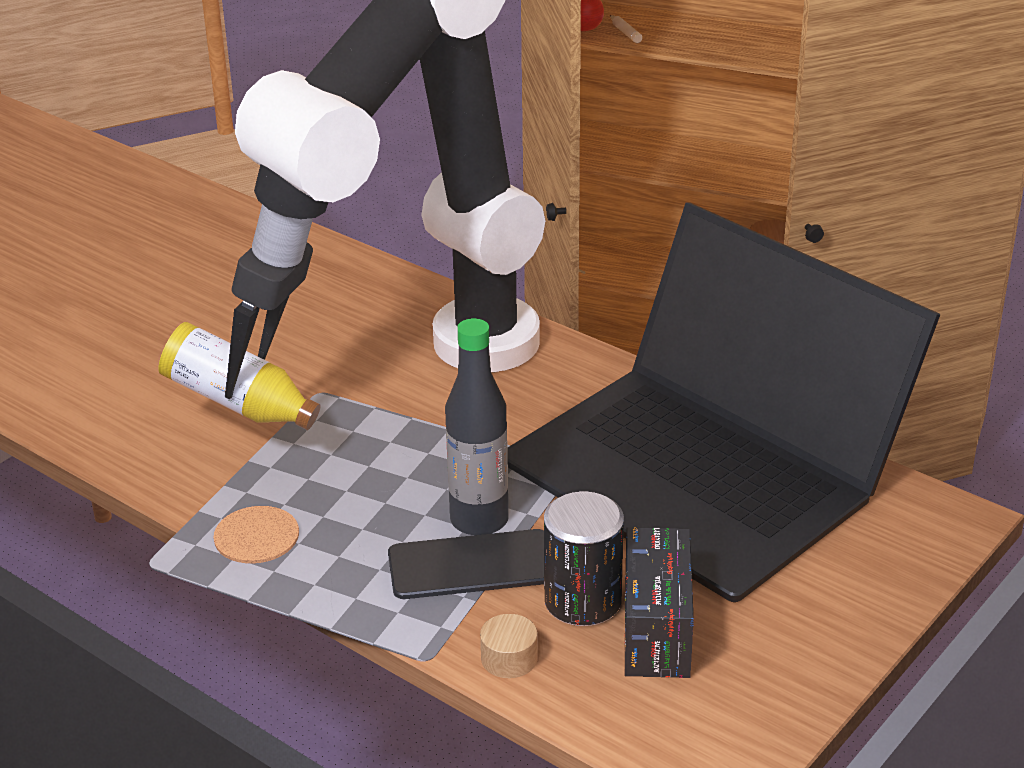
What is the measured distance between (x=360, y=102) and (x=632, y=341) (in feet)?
5.789

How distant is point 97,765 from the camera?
1274 mm

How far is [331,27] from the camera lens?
15.175 ft

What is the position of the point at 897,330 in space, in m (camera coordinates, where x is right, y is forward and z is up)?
(0.387, 1.802, 0.054)

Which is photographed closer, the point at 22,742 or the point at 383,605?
the point at 22,742

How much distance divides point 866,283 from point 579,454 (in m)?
0.346

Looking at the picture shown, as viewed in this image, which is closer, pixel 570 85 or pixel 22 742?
pixel 22 742

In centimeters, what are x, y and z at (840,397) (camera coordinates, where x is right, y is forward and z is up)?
(33.8, 184.9, -1.4)

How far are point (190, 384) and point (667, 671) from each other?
58.1 centimetres

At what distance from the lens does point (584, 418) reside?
1.947m

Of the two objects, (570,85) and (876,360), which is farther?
(570,85)

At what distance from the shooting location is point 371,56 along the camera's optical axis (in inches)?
66.84

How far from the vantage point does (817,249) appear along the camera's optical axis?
8.769 feet

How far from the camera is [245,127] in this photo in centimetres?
167.9

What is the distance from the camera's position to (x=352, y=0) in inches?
187.60

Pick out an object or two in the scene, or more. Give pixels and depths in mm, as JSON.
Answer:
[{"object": "coaster", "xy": [256, 534], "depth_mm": 1808}, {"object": "can", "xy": [583, 558], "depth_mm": 1645}]

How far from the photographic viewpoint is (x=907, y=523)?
71.47 inches

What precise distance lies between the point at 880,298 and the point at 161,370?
0.738 m
